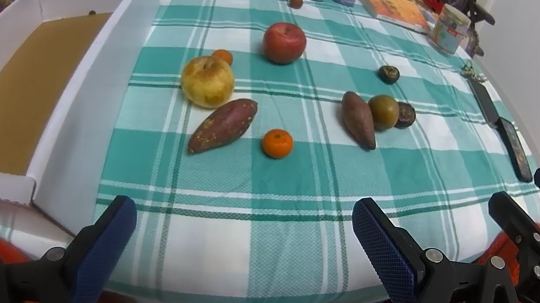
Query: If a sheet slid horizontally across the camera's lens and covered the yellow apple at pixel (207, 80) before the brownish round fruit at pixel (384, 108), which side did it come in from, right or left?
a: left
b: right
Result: a
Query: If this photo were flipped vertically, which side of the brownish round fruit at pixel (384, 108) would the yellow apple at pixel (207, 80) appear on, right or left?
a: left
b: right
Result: a
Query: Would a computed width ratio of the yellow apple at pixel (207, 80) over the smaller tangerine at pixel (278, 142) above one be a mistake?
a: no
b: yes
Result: a
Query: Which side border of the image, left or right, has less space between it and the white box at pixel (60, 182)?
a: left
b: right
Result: a
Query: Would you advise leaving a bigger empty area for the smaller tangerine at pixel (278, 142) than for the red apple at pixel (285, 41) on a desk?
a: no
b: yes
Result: a
